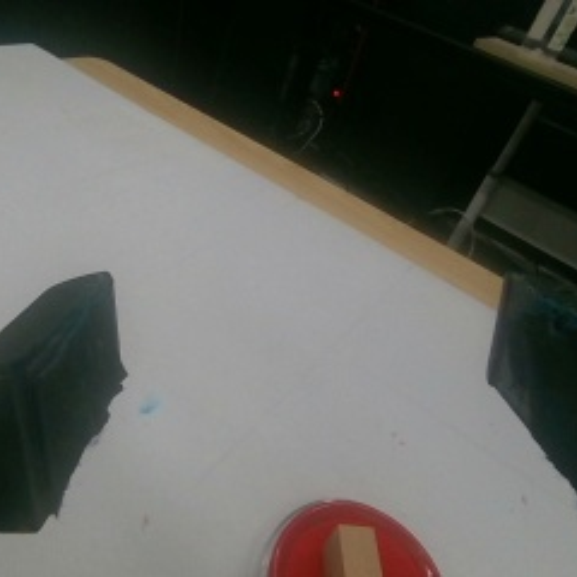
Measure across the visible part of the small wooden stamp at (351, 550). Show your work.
Actual span: about 2.0 cm
Edges: (325, 550), (376, 550)
Span in the image = 376 - 325 = 51 px
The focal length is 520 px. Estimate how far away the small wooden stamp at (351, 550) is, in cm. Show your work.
Distance = focal length * actual span / span in the image = 520 * 2.0 / 51 = 20.4 cm
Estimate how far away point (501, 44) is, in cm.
116.4
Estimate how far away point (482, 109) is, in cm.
149.7
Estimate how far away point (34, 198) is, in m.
0.38
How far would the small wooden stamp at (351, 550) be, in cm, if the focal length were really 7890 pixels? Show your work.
Distance = focal length * actual span / span in the image = 7890 * 2.0 / 51 = 309.4 cm
